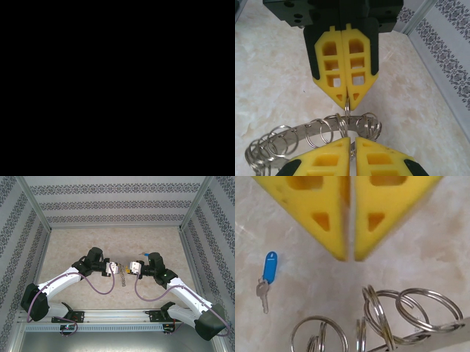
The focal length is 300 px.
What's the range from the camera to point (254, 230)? About 50.6 centimeters.
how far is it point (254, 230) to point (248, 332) About 18.4 centimeters.
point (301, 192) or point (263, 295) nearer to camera Point (301, 192).
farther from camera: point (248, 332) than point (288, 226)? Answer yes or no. No.
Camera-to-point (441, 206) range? About 34.2 centimeters.
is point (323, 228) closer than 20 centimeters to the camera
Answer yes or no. Yes.
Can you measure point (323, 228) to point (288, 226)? About 39.0 centimeters.
